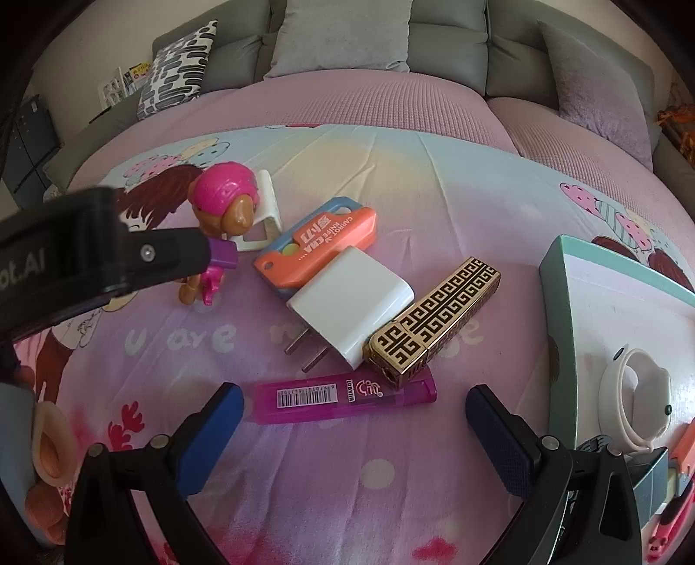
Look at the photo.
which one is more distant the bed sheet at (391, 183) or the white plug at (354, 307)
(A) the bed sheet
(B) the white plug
(A)
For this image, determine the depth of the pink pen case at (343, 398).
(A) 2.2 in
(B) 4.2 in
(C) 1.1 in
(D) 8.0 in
(B)
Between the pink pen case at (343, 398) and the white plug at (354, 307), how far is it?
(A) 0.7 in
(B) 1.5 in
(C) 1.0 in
(B)
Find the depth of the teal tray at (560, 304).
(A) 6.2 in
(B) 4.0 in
(B)
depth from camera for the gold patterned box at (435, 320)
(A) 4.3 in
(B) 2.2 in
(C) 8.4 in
(A)
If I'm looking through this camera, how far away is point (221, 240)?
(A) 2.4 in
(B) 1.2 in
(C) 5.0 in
(C)
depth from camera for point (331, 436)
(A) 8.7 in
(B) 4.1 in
(B)
